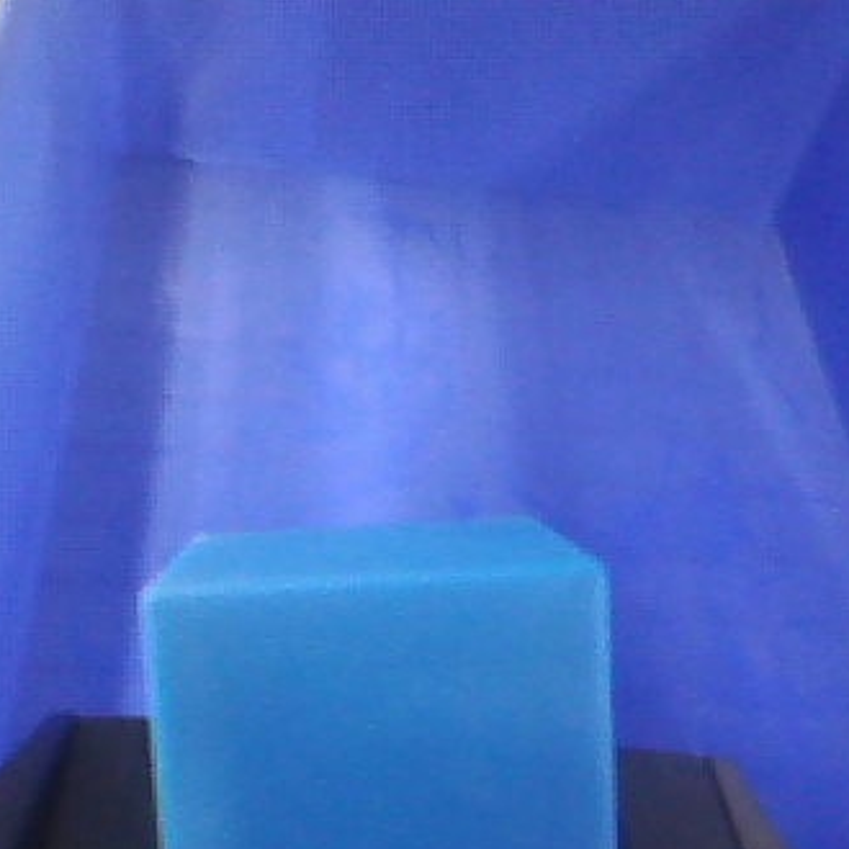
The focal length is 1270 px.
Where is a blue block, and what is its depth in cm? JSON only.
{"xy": [379, 698], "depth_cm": 9.3}
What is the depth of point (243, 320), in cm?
50.6
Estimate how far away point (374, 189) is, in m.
0.57
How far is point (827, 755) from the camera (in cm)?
40.8
